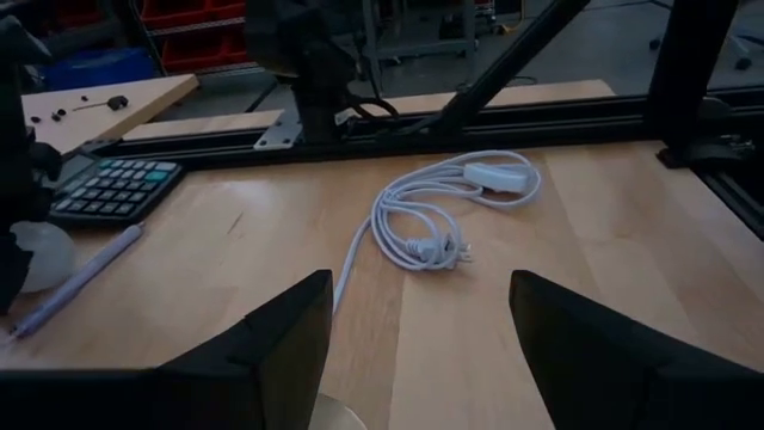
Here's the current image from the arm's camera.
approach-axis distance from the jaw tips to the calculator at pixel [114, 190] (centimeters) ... 31.1
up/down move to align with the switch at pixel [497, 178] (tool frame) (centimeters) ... 2.8 down
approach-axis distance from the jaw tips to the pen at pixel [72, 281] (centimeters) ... 19.0
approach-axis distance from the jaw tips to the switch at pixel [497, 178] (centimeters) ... 23.3
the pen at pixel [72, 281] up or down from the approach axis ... down
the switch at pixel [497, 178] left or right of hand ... right
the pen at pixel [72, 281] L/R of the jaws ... left
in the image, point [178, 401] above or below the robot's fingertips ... below
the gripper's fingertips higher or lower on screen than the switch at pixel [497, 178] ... lower
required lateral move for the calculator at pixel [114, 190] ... left
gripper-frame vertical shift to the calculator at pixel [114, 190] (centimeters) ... 6.1 down
